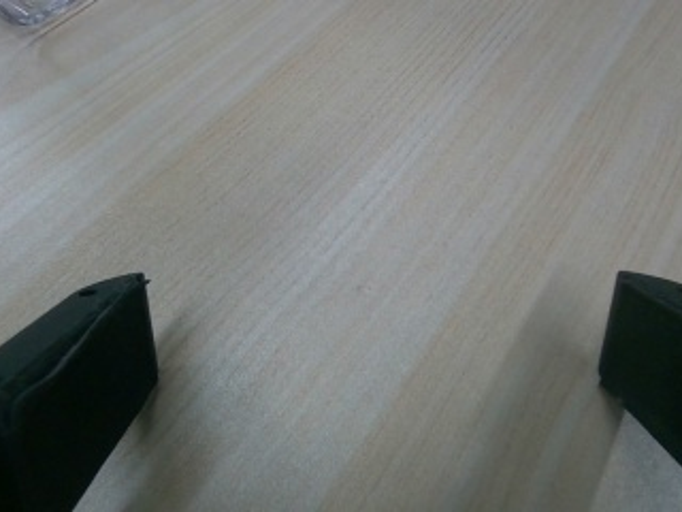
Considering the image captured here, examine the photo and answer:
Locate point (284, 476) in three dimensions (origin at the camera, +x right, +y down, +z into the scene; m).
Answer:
(-0.012, 0.045, 0.095)

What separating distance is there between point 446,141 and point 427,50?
39 mm

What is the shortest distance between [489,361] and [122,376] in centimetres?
7.6

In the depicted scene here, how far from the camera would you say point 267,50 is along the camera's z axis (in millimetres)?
151

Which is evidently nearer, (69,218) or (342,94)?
(69,218)

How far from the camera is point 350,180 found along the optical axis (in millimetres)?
128

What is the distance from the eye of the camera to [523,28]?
0.157 meters

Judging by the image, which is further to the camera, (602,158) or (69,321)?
(602,158)

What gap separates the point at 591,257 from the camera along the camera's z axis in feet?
0.386

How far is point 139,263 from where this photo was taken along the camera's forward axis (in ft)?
0.380

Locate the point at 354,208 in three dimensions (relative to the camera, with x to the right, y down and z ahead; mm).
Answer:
(4, -13, 124)

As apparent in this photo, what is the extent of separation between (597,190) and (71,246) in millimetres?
141

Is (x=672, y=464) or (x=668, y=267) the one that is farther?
(x=668, y=267)

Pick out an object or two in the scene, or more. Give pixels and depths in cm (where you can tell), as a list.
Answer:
- clear acrylic organizer (35, 9)
- table (399, 193): 12.6 cm

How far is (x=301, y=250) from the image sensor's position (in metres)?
0.118

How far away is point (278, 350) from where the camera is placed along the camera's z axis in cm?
10.6

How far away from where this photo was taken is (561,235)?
12.1 cm
